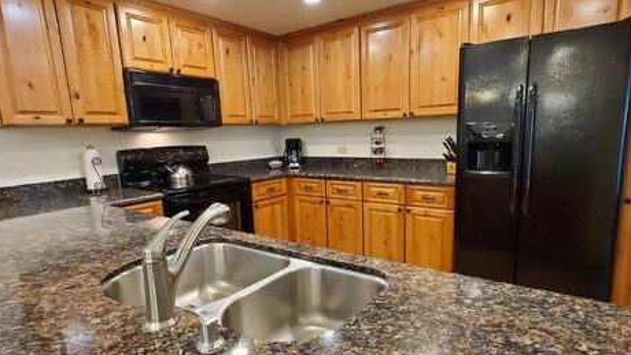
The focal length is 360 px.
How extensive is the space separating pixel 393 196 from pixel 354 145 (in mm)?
1025

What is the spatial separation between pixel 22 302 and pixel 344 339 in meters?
0.79

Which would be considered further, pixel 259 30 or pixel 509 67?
pixel 259 30

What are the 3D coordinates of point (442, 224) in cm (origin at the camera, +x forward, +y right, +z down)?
(258, 94, 35)

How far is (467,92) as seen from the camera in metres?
2.27

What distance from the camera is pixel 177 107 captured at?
2.84 meters

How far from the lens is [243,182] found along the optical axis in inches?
118

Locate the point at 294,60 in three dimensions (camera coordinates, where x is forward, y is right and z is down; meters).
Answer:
(3.68, -0.20, -1.15)

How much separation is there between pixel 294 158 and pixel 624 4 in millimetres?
2858

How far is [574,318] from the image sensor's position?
682 millimetres

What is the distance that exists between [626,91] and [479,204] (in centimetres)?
94

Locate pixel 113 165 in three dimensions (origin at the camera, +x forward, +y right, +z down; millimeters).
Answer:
(2876, -1555, -86)

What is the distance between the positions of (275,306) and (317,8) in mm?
2597

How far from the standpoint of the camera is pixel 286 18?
320cm

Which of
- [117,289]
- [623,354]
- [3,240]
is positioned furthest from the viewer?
[3,240]

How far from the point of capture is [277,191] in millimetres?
3376

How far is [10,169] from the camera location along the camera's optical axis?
2434 millimetres

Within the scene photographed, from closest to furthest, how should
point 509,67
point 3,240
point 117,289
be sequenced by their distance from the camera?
point 117,289, point 3,240, point 509,67

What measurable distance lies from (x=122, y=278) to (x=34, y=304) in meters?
0.24

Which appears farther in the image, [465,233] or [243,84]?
[243,84]

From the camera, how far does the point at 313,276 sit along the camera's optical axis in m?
1.09

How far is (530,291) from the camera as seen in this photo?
83 centimetres
